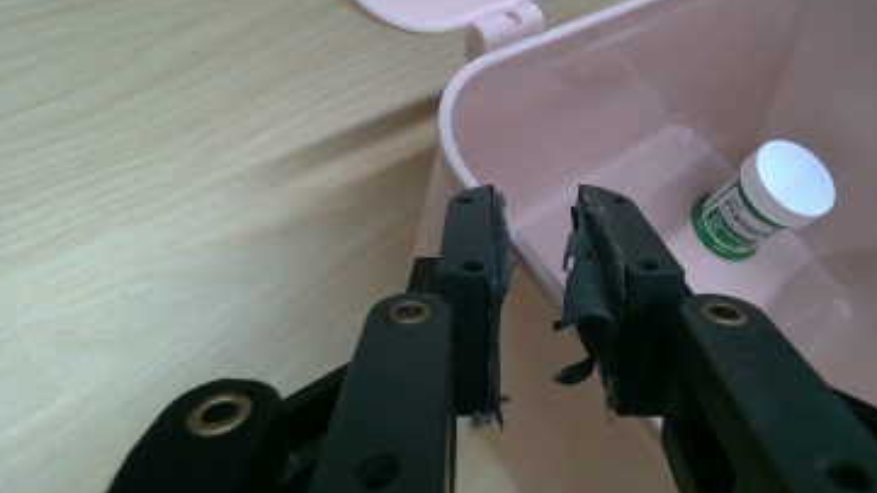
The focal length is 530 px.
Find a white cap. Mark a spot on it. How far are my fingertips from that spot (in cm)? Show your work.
Where the fingertips would meet: at (537, 241), depth: about 11.4 cm
White cap: at (783, 176), depth: about 23.5 cm
Ahead = object depth - fingertip depth = 23.5 - 11.4 = 12.1 cm
Right of the fingertips: about 12.1 cm
Down from the fingertips: about -2.1 cm
Total distance = sqrt(ahead^2 + right^2 + down^2) = sqrt(12.1^2 + 12.1^2 + (-2.1)^2) = 17.2 cm
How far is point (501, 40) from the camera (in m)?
0.112
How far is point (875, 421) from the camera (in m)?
0.062
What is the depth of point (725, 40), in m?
0.236
